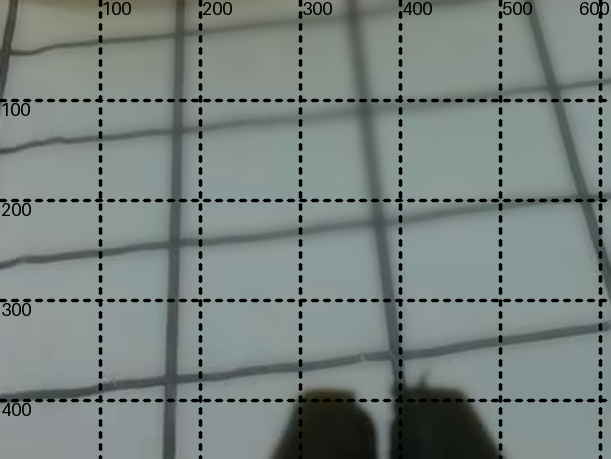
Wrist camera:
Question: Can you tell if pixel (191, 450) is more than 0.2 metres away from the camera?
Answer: Yes

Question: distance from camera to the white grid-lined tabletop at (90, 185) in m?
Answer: 0.337

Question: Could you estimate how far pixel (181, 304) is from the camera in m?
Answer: 0.309

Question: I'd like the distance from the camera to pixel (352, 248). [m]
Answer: 0.317

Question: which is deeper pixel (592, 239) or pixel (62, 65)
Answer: pixel (62, 65)

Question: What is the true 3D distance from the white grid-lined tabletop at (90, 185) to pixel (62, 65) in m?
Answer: 0.047

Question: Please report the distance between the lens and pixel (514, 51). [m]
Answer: 0.361

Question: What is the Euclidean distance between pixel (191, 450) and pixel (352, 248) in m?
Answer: 0.061

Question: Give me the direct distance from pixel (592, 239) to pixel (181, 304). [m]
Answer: 0.091

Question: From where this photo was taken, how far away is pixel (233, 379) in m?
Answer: 0.294

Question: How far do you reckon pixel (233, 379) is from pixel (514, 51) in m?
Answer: 0.123

